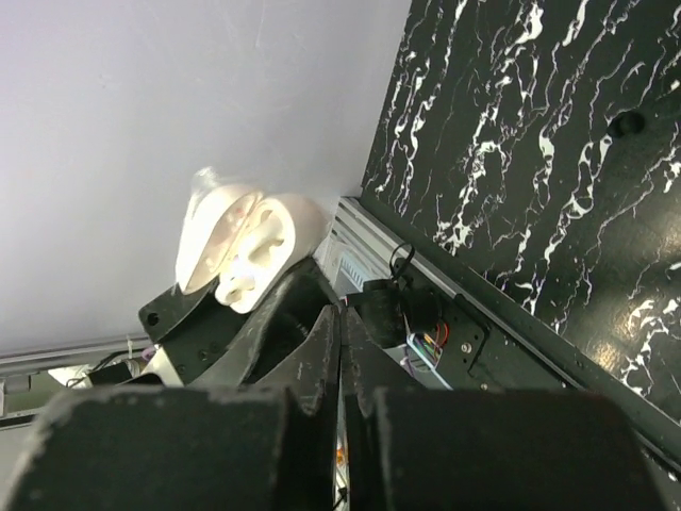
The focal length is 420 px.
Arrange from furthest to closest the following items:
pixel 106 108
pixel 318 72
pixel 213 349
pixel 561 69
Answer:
pixel 318 72 → pixel 106 108 → pixel 561 69 → pixel 213 349

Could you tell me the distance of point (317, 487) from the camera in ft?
0.201

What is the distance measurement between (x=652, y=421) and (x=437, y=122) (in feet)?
1.424

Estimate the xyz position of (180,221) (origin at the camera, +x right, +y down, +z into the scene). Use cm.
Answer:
(-27.4, -6.3, 69.4)

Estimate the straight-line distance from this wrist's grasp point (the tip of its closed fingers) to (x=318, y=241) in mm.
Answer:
32

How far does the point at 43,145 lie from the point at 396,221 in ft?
1.686

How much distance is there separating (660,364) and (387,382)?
0.410m

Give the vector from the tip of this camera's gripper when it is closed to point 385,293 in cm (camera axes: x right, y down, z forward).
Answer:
(5.3, 2.2, 37.5)

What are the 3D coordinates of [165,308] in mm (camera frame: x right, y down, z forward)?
(-99, 27, 230)

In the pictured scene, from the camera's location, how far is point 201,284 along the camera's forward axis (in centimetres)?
17.6

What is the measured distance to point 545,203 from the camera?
0.462 metres

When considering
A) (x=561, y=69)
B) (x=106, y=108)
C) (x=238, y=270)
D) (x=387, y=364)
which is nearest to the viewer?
(x=387, y=364)

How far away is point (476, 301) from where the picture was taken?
0.556 meters

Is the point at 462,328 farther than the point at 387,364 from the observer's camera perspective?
Yes

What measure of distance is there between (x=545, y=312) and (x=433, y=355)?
0.198 metres

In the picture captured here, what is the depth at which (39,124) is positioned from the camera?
0.534 m

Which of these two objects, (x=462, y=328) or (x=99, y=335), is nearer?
(x=462, y=328)

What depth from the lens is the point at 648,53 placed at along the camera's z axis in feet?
1.223

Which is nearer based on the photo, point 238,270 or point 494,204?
point 238,270

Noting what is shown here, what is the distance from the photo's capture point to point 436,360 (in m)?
0.613

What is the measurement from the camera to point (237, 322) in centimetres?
24.0

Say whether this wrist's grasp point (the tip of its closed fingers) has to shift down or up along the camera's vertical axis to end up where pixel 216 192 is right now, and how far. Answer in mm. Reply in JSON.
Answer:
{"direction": "up", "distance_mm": 43}

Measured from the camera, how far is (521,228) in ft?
1.607

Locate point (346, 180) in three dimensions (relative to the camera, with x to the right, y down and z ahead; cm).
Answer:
(0.3, -15.4, 80.7)

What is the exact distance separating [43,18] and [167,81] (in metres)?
0.145

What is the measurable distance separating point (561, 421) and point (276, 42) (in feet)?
2.244

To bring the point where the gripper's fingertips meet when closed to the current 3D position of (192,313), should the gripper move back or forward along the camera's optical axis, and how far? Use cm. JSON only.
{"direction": "forward", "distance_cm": 7.8}
